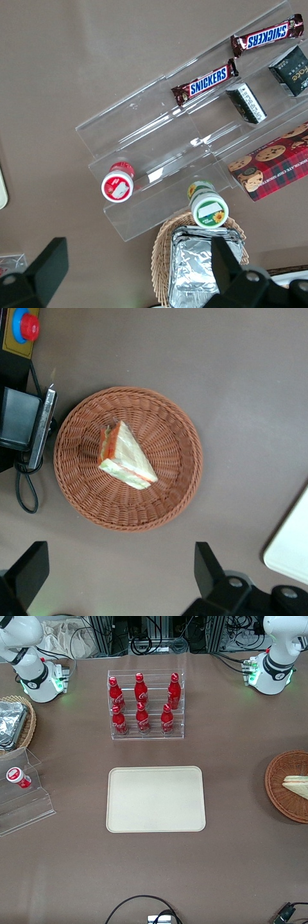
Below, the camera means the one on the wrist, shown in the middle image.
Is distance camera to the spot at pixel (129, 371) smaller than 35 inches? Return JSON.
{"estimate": true}
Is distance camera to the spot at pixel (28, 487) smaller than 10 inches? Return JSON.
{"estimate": false}
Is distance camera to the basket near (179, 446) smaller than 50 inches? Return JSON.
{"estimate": true}
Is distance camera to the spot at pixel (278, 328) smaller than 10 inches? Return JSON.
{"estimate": false}
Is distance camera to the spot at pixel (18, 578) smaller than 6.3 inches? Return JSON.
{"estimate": true}
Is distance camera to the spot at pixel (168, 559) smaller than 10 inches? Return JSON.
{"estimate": false}
